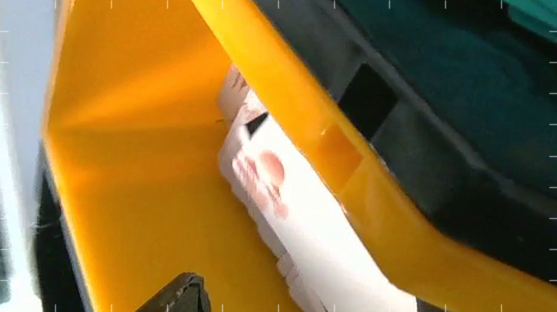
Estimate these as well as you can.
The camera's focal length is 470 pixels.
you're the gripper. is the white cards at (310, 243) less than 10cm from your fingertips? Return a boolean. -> True
